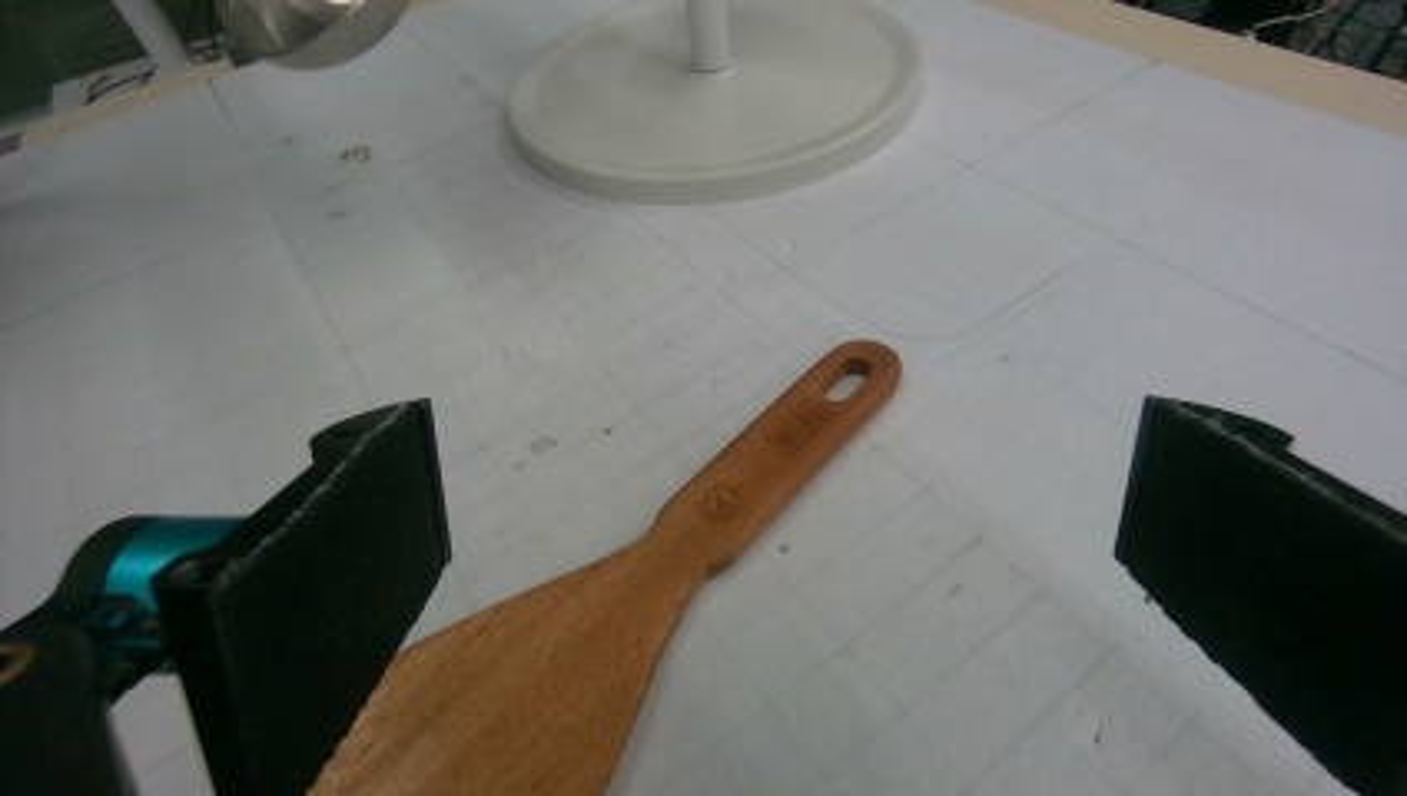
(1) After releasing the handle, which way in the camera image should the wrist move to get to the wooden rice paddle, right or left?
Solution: left
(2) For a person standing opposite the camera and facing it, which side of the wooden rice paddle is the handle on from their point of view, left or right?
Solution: left
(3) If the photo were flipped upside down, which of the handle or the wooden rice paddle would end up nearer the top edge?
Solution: the wooden rice paddle
